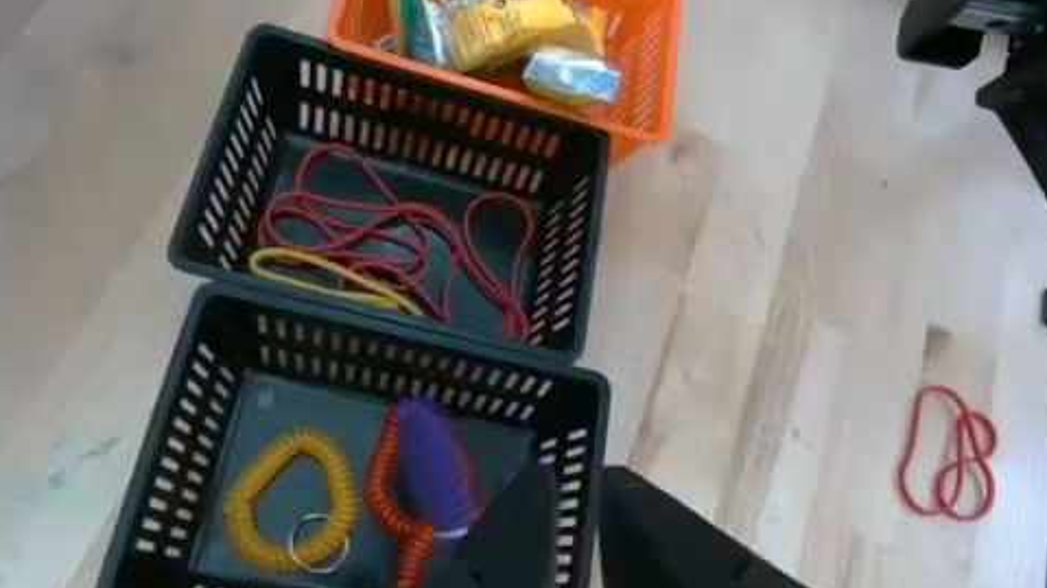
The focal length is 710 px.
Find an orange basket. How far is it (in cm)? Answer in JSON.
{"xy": [645, 64], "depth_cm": 33.9}
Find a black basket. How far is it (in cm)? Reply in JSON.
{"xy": [451, 143], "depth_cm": 32.3}
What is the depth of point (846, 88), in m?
0.428
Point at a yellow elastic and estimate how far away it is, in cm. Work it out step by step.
Pixel: (263, 256)
Endpoints: (250, 256), (400, 294)
Span in pixels = √((400 − 250)² + (294 − 256)²) = 155 px
True span ≈ 6.5 cm
Distance = focal length × true span / span in pixels = 710 × 6.5 / 155 = 29.8 cm
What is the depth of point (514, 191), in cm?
34.4
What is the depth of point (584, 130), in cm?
30.5
